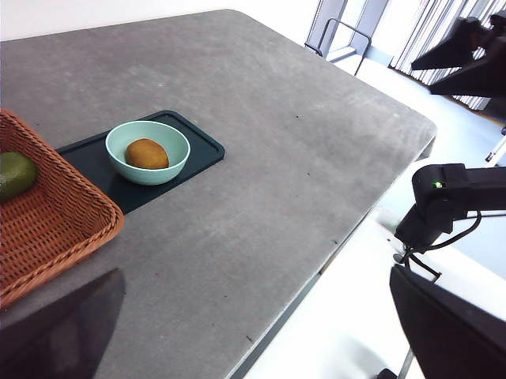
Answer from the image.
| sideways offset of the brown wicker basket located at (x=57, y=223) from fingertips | 260 mm left. |
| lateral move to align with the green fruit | 301 mm left. |
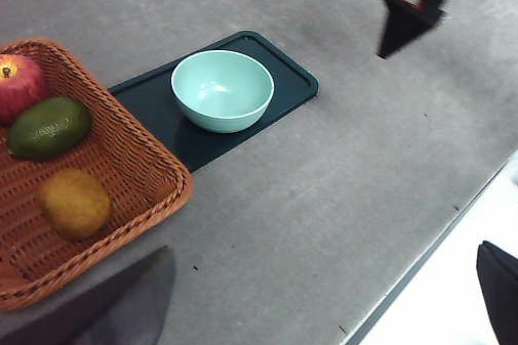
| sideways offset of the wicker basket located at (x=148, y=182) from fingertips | 190 mm left. |
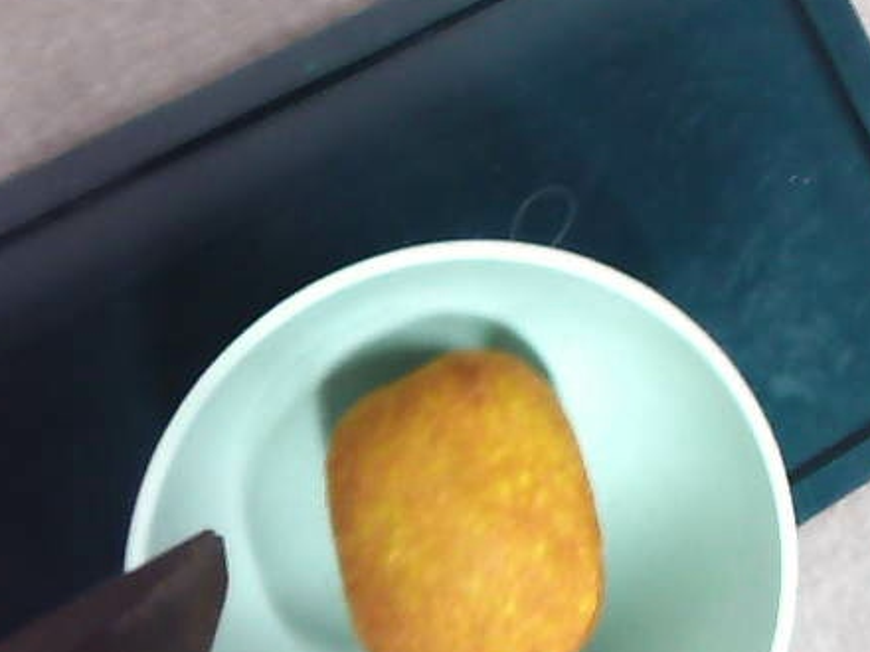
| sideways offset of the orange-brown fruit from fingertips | 21 mm left. |
